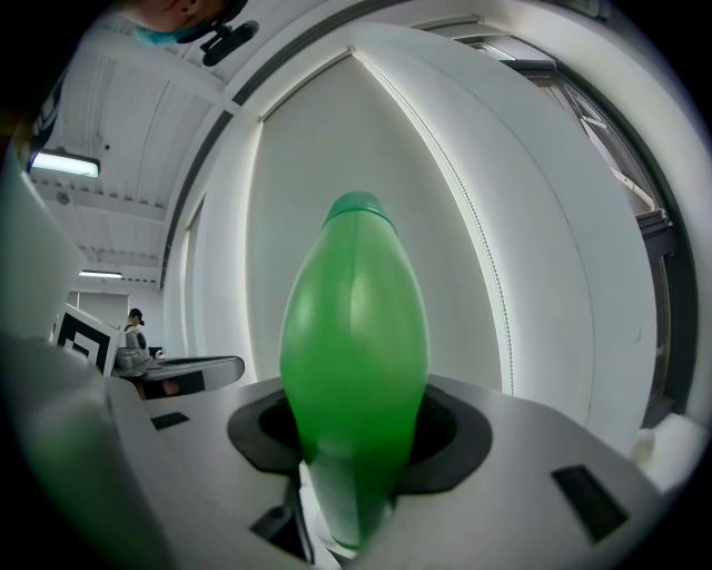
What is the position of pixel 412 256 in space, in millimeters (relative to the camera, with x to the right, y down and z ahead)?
(106, -56, 319)

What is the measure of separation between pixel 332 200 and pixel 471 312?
0.42 meters

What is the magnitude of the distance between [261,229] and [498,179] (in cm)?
72.0

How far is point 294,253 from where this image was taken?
18.95 inches

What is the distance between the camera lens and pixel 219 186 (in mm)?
584

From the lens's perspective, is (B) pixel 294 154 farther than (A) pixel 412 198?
Yes

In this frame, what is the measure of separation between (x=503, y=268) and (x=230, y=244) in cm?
87.1

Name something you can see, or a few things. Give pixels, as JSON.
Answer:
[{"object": "green cleaner bottle", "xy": [353, 334]}]

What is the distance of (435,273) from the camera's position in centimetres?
29.6

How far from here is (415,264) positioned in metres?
0.32

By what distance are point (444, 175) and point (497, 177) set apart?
0.11 m

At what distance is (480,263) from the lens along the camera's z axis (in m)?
0.26

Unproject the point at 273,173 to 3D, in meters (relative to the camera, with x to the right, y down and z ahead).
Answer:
(-0.363, -0.480, 0.598)

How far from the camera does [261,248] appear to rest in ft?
1.88

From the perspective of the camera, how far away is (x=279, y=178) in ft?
1.86

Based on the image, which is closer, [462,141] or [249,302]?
[462,141]

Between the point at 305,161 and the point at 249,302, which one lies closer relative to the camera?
the point at 305,161

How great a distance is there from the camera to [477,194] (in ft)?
0.77
